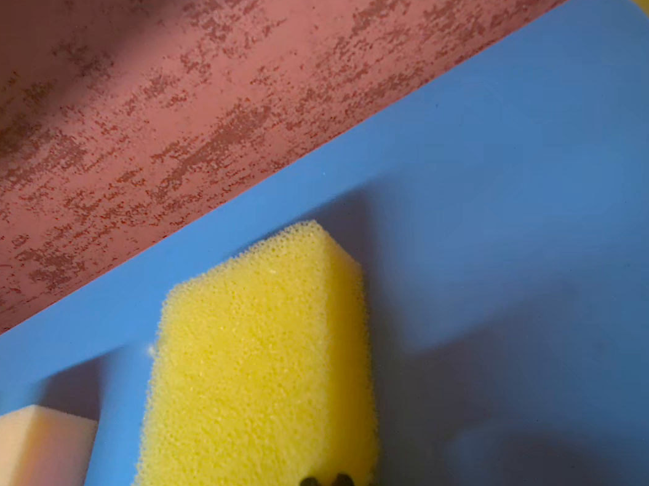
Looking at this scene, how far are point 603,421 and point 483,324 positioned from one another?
0.106 feet

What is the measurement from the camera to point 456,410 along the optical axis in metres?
0.103

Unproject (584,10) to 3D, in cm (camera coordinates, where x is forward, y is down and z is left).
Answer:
(14.4, -7.3, -8.7)

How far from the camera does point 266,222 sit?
0.186 metres

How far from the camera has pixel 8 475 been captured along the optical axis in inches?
5.80

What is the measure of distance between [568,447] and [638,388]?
1.9cm

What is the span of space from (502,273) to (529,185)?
2.8 centimetres

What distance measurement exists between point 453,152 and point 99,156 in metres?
0.265

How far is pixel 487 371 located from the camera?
0.104 meters

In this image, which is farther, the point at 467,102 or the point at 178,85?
the point at 178,85

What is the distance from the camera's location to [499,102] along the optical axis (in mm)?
145

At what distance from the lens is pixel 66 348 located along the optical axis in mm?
233

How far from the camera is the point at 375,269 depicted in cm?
13.9

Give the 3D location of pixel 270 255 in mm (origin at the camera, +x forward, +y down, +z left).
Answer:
(130, 4, 17)

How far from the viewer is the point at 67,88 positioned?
0.265 meters

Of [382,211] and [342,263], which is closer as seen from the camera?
[342,263]

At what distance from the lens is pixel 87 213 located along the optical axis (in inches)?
13.73

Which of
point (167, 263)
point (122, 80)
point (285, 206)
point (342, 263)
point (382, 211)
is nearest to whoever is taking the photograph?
point (342, 263)

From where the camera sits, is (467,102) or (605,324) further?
(467,102)

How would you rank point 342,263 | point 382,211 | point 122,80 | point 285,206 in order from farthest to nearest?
point 122,80 > point 285,206 > point 382,211 > point 342,263

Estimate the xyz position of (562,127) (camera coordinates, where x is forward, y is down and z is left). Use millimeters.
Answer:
(127, -32, -71)

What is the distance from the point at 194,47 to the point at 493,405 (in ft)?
0.793

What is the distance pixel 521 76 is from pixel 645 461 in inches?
4.47
